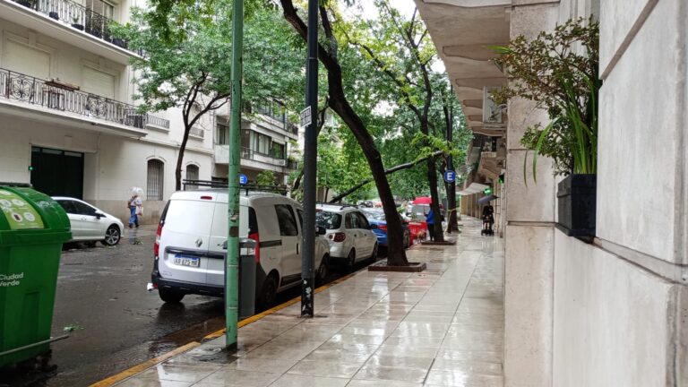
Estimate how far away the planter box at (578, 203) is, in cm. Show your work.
Opposite edges: (576, 174), (576, 238)
Real size ≈ 30.2 cm
Size in pixels = 238 - 174 = 64 px
Focal length ≈ 560 px
Depth = focal length × real size / size in pixels = 560 × 30.2 / 64 = 264.2 cm
